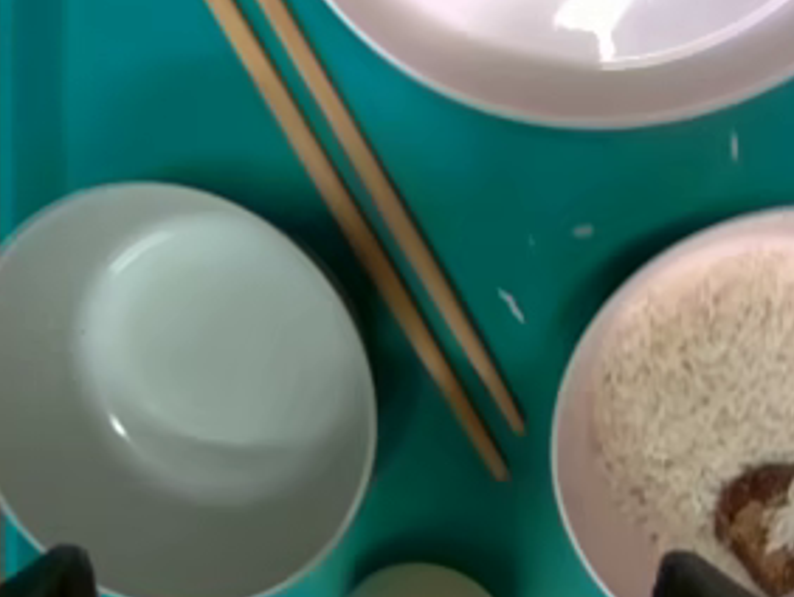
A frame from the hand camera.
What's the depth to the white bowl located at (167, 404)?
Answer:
11.7in
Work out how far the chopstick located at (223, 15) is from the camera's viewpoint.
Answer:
10.7in
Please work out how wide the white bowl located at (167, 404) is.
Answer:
4.8in
